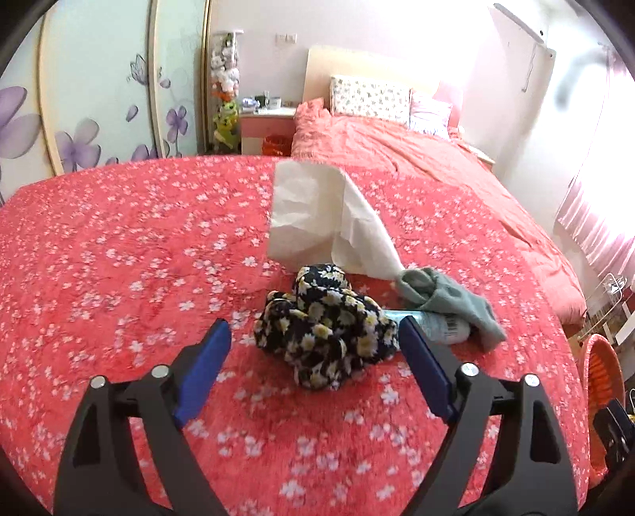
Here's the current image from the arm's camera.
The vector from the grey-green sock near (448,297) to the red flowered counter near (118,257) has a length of 274 mm.
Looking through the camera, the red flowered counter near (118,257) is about 169 mm away.
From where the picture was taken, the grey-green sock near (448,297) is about 147 mm away.
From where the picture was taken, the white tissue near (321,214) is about 154 mm away.
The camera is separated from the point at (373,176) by 333 mm.
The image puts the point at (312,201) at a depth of 154 mm.
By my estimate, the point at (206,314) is 151 mm from the camera.
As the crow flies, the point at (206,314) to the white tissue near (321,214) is 103 mm.
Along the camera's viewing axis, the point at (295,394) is 125 mm out.
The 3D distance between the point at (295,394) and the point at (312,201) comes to 119 mm.
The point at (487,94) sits 1590 mm from the camera.
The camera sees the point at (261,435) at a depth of 105 mm.
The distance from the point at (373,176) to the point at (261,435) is 334 mm.
